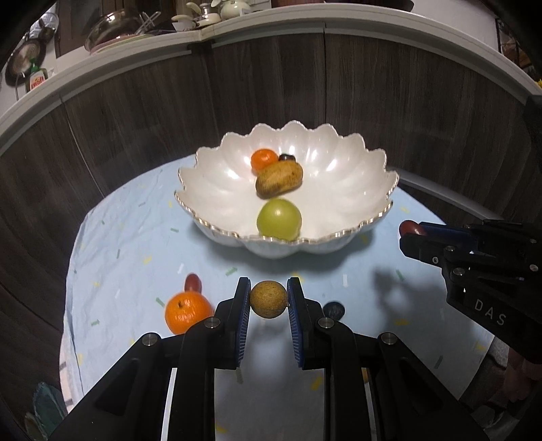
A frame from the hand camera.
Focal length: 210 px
**Give me the difference in range between the surface at (179, 164) and the surface at (269, 184), the first being farther. Give it in meters. Just the number.**
0.138

**camera to the surface at (176, 251) distance pls
Give it in meters. Just the number.**
0.248

**Report the depth value at the surface at (214, 299). Give it in meters. Just the number.**
0.201

